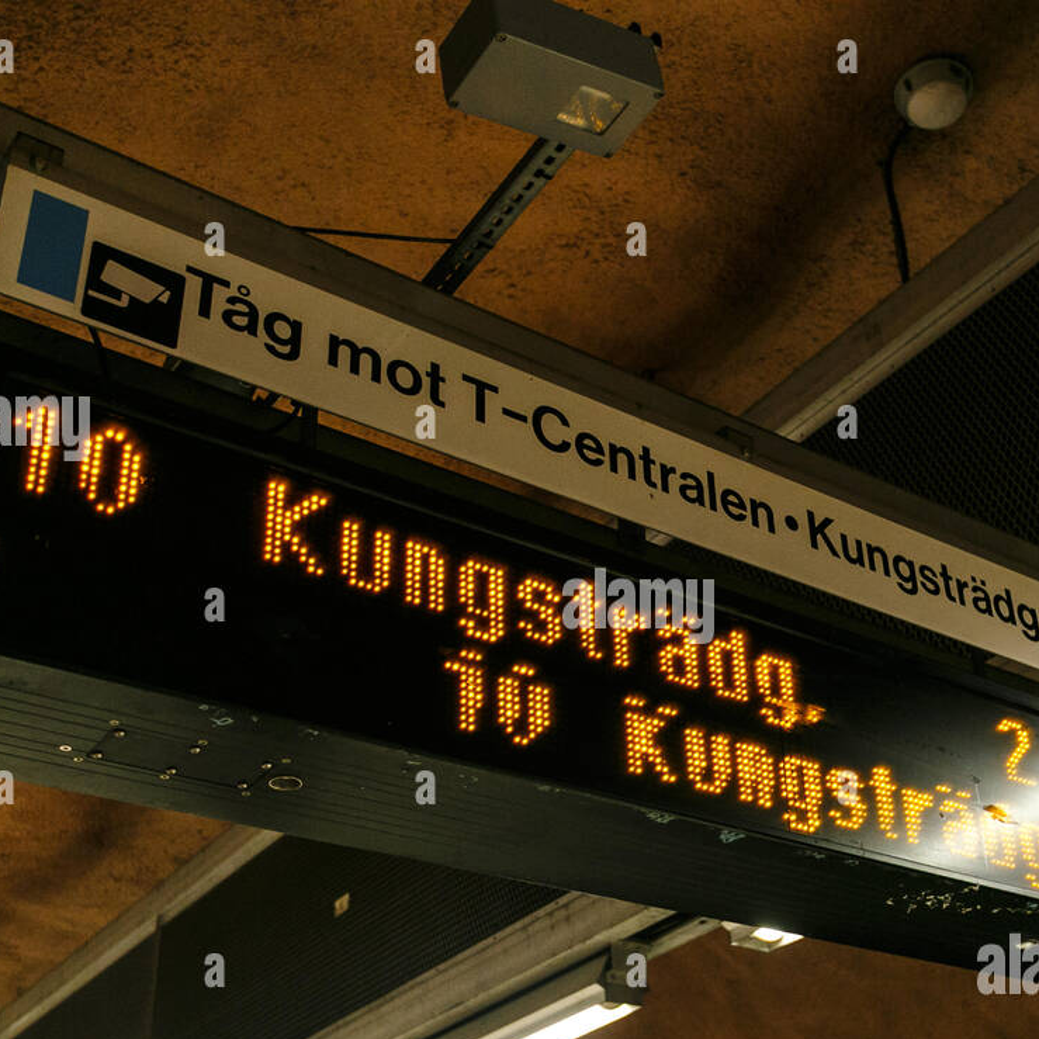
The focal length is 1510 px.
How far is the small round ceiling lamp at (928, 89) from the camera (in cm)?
414.1
